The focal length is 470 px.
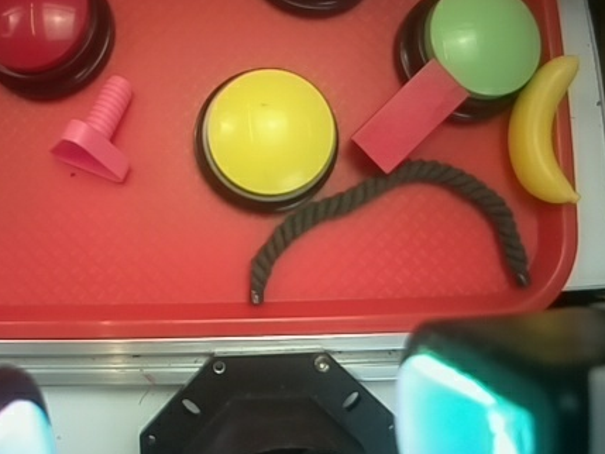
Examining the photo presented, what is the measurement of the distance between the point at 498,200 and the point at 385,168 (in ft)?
0.269

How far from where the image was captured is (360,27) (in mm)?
315

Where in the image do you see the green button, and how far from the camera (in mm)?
[483,37], 290 mm

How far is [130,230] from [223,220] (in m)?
0.060

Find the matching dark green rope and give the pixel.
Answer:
(398,174)

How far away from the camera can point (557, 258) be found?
316 mm

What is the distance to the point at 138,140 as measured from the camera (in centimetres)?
28.8

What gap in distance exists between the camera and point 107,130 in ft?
0.882

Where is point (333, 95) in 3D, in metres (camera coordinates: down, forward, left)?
(-0.086, 0.309, -0.021)

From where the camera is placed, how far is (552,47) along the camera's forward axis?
0.320m

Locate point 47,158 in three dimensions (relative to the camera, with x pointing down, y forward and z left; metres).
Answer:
(-0.044, 0.278, 0.163)

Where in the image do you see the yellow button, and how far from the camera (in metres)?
(268, 133), 0.267 metres

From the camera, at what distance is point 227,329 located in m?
0.283

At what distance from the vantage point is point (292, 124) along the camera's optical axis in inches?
10.61

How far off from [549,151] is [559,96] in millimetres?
36

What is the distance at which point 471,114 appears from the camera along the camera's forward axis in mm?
310

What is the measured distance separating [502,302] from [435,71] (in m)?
0.150
